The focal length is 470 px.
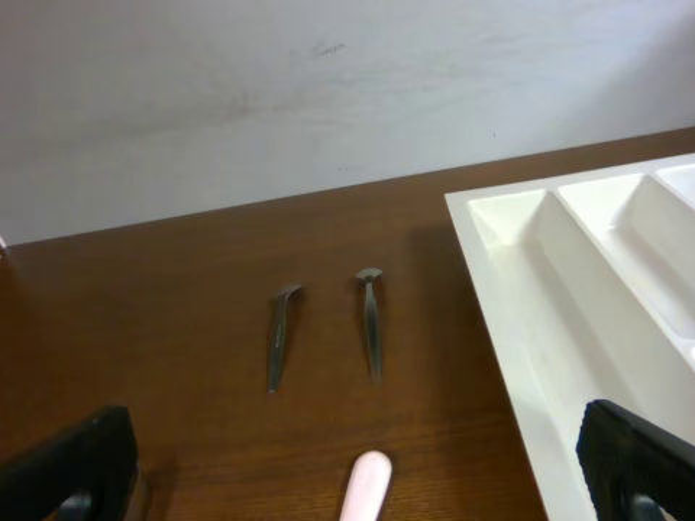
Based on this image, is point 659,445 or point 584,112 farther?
point 584,112

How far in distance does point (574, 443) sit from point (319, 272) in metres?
0.266

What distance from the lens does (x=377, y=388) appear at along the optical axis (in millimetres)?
318

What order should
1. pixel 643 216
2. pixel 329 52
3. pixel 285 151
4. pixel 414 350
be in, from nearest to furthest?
pixel 414 350 → pixel 643 216 → pixel 329 52 → pixel 285 151

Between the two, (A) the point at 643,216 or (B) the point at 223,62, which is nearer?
(A) the point at 643,216

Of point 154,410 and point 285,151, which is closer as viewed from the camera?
point 154,410

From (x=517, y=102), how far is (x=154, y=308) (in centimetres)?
47.1

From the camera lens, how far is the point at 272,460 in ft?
0.938

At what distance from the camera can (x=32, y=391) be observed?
0.389 m

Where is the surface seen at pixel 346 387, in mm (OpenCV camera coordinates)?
(0, 87, 325)

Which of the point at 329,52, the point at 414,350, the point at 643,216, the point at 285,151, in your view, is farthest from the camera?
the point at 285,151

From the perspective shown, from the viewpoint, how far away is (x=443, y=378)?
12.32 inches

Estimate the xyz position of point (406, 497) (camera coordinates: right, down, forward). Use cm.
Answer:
(3.2, 12.7, 25.0)

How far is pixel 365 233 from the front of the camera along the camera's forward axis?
0.501 metres

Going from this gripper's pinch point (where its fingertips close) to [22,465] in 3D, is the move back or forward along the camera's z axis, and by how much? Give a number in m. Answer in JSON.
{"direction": "back", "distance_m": 0.026}

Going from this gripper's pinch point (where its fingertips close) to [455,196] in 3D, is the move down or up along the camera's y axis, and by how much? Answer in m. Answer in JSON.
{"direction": "up", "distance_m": 0.094}

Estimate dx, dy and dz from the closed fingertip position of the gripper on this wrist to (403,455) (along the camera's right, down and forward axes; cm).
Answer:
(3.1, 7.9, 17.6)

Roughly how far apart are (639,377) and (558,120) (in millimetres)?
399

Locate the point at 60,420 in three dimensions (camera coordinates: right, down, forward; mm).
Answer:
(-215, 120, 354)

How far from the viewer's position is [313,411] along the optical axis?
312mm

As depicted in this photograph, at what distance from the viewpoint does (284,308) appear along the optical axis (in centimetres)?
41.1

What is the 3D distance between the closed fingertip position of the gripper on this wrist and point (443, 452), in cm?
19.6

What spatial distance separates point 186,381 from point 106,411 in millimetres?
291

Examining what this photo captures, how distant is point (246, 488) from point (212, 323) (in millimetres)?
176

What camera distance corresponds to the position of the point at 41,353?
433 millimetres

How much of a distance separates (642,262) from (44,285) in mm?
615

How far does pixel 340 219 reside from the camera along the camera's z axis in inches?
21.31
